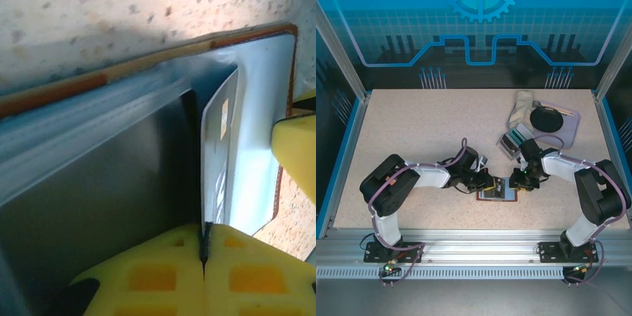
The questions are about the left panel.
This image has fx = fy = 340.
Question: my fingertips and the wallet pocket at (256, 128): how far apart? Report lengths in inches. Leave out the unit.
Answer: 2.4

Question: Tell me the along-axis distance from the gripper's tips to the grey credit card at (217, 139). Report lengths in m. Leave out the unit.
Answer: 0.027

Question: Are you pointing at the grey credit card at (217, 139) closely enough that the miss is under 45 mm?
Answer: yes

